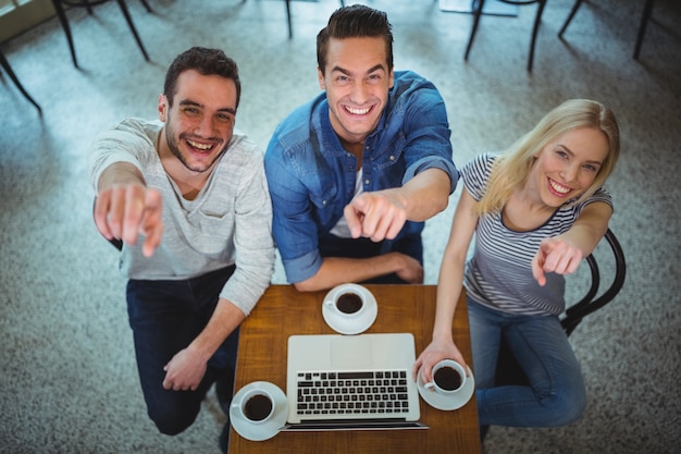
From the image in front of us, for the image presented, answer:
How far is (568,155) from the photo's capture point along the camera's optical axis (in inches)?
54.5

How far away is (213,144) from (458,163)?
158 centimetres

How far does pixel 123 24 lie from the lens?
133 inches

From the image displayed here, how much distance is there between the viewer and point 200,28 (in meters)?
3.34

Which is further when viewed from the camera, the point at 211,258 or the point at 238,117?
the point at 238,117

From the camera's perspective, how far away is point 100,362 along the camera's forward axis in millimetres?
2053

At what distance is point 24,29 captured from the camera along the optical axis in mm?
3322

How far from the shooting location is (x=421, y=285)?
1433 mm

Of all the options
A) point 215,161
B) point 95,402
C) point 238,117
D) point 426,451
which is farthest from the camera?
point 238,117

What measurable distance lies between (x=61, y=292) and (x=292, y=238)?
4.44ft

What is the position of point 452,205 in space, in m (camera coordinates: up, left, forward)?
(0.11, -0.56, 2.54)

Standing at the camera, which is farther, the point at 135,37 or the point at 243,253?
the point at 135,37

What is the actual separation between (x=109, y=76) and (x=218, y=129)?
82.4 inches

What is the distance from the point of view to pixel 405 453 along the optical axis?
1155 millimetres

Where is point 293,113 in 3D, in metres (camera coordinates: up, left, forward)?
(0.35, 0.15, 1.54)

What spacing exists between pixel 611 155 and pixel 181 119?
119 cm

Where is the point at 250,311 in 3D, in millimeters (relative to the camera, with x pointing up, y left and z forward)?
(-234, 247, 1381)

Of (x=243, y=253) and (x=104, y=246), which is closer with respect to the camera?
(x=243, y=253)

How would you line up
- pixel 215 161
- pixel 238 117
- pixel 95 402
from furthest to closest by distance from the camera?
pixel 238 117
pixel 95 402
pixel 215 161

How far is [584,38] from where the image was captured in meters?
3.24

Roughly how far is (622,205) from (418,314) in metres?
1.66

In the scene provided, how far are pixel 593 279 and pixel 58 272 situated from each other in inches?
86.7

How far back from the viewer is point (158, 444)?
187cm
